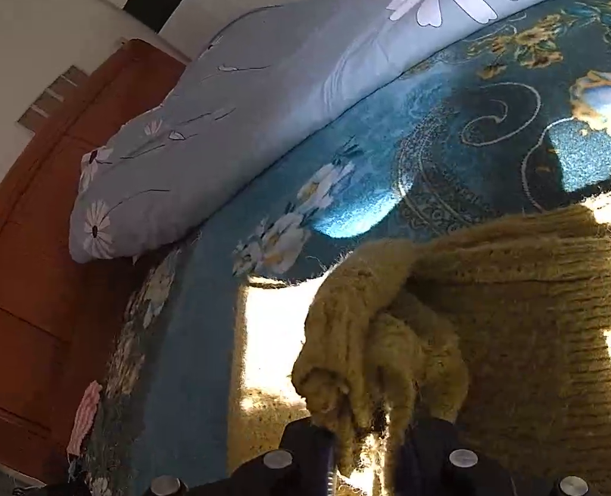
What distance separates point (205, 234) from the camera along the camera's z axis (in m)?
0.683

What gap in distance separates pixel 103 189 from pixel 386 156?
0.821 m

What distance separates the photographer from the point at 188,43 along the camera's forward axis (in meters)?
1.658

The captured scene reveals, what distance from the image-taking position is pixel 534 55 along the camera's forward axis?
9.93 inches

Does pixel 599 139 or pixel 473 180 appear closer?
pixel 599 139

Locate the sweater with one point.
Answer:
[384, 352]

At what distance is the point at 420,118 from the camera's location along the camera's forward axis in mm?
333

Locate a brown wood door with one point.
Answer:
[15,274]

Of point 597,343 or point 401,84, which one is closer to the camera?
point 597,343

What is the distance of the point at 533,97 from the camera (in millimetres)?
230

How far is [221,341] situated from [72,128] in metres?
1.174

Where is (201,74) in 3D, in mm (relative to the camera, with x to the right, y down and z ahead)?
(-348, -559, 1052)

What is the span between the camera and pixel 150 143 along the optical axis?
90.5 centimetres

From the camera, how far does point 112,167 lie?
0.893 meters

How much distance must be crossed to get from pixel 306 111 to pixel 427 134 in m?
0.229

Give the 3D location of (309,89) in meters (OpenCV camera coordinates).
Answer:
(0.000, -0.225, 0.483)

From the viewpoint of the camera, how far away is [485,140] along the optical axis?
249mm

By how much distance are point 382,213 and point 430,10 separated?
0.269 m

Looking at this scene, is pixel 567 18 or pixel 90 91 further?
pixel 90 91
